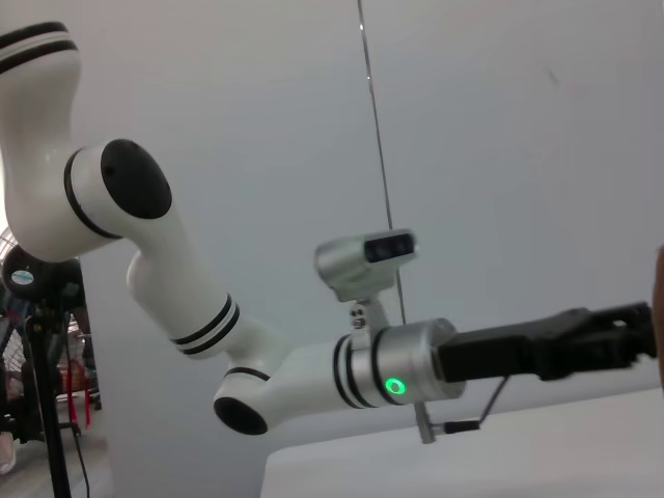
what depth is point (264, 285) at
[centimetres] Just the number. 80.8
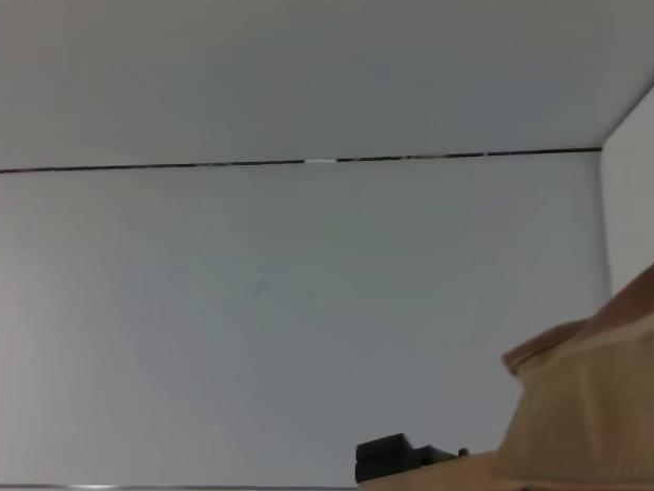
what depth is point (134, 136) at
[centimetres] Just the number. 75.3
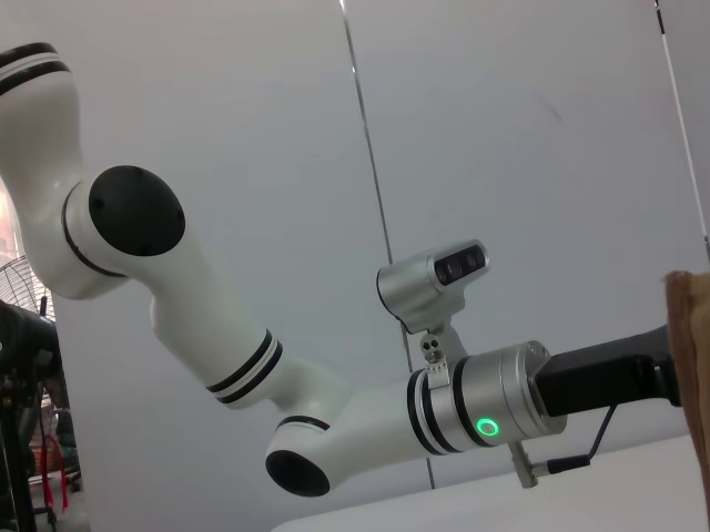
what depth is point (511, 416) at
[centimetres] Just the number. 42.9
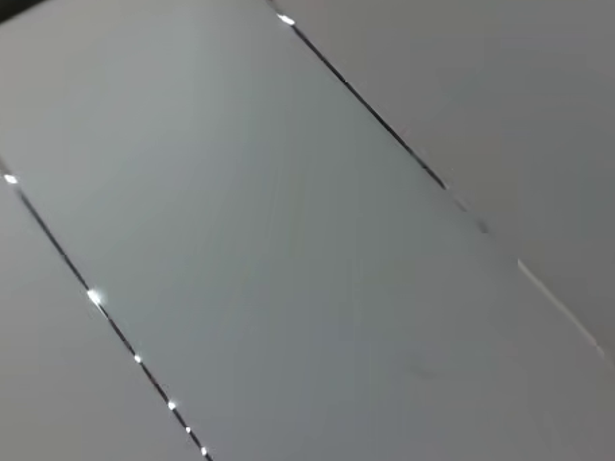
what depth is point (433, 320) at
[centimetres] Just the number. 89.4
